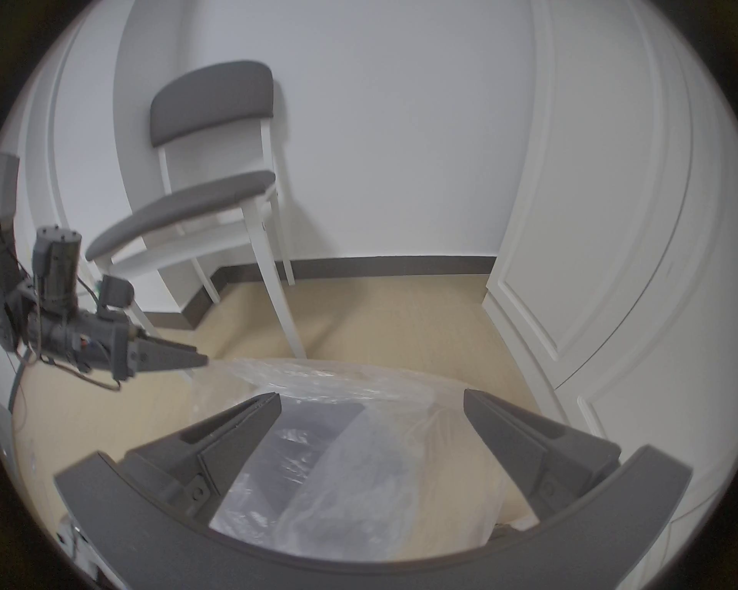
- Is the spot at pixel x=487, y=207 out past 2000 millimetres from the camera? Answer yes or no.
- no
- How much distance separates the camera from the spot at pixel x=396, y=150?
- 536 millimetres
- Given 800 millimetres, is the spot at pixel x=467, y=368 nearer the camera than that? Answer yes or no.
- yes
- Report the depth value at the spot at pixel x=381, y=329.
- 607 millimetres
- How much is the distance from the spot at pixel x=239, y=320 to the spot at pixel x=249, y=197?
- 532 millimetres
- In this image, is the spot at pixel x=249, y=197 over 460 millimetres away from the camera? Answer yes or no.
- no
